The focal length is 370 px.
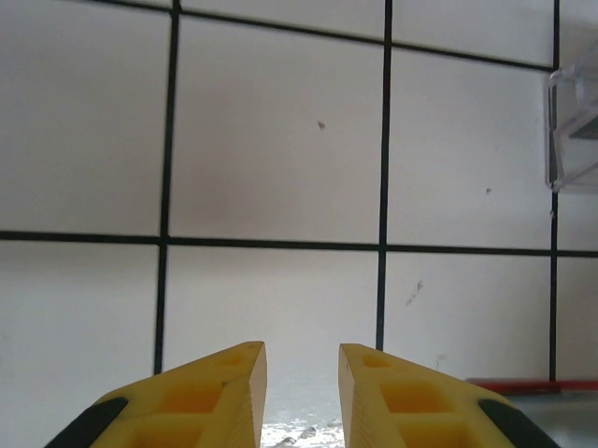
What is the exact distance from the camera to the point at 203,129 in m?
0.161

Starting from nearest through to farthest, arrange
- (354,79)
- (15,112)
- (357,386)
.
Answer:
(357,386)
(15,112)
(354,79)

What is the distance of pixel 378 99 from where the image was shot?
179mm

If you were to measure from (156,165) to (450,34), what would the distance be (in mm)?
160

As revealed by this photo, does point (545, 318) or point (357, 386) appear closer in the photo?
point (357, 386)

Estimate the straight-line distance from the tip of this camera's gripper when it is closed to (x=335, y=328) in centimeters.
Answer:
8.0

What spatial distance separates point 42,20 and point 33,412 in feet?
0.516

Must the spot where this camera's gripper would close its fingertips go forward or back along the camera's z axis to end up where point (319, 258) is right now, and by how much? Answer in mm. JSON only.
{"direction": "forward", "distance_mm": 77}

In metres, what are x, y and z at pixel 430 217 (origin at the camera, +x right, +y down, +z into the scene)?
(0.066, -0.004, 0.182)

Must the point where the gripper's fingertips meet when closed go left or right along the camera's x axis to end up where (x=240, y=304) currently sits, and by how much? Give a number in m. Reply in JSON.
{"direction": "left", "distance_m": 0.026}

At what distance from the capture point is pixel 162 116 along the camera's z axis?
158 millimetres

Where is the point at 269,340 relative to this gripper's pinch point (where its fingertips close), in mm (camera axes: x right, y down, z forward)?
(-14, 17, 71)

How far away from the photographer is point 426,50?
18.5 cm

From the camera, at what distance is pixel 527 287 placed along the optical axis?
7.60 inches

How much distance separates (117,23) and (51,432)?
169 mm

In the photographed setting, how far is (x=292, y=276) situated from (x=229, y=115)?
0.077 m

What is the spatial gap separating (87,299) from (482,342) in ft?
0.610

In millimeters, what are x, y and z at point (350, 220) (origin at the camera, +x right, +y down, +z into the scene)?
(25, -3, 174)

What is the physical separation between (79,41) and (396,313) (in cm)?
18.4

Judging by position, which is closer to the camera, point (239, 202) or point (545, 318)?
point (239, 202)

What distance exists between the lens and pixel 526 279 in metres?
0.193

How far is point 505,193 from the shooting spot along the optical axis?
0.192m

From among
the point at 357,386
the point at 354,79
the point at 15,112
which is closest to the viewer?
the point at 357,386

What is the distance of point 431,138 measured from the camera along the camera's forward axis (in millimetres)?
184

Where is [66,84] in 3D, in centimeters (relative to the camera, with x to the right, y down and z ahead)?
(-9.5, -5.8, 15.0)

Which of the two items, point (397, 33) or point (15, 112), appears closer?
point (15, 112)

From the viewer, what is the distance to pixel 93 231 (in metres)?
0.151
